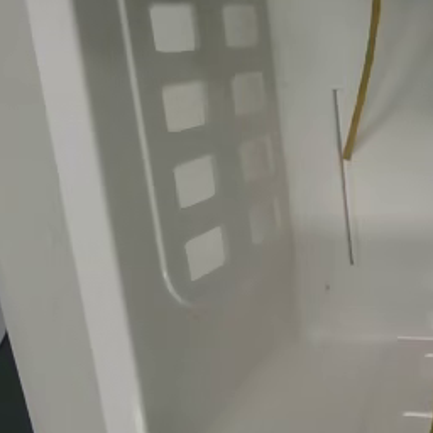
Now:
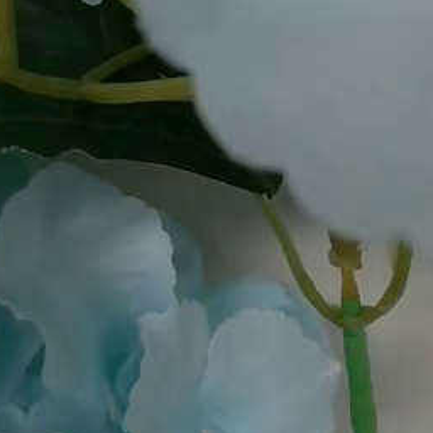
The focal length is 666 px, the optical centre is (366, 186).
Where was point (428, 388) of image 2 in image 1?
out of view
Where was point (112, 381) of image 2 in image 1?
out of view
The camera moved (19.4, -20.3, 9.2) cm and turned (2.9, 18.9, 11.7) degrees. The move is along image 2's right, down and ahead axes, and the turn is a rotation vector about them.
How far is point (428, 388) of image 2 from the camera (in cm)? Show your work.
Match in image 1: out of view, so can't triangulate
Depth by eye ≈ 16.3 cm
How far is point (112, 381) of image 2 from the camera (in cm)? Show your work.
Match in image 1: out of view, so can't triangulate
Depth by eye ≈ 9.9 cm
